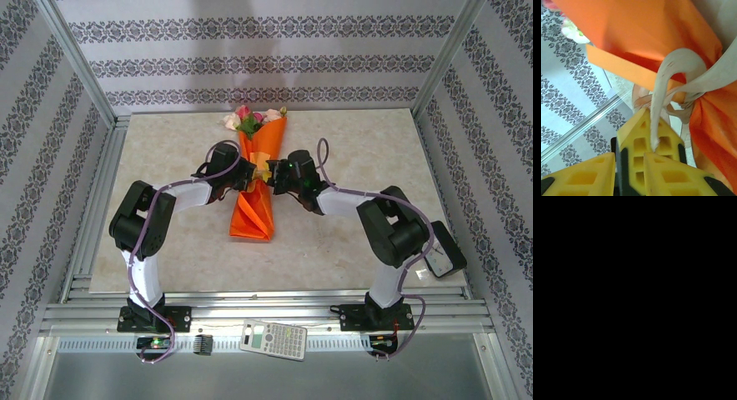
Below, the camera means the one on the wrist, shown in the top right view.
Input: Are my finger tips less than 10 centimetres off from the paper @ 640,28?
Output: yes
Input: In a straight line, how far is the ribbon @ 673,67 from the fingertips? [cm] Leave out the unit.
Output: 5.9
